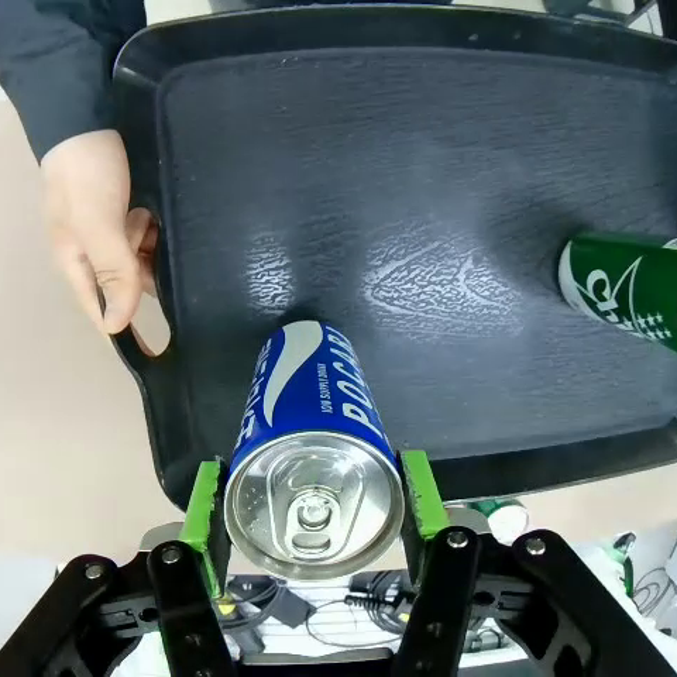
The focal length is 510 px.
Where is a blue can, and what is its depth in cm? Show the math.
Pixel: (310, 425)
Opposite edges: (234, 449), (392, 449)
Apparent size = 392 - 234 = 158 px
True size ≈ 4.3 cm
Distance = focal length × true size / apparent size = 510 × 4.3 / 158 = 13.9 cm
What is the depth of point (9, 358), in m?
0.547
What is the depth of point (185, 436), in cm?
31.2
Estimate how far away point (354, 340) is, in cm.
29.0
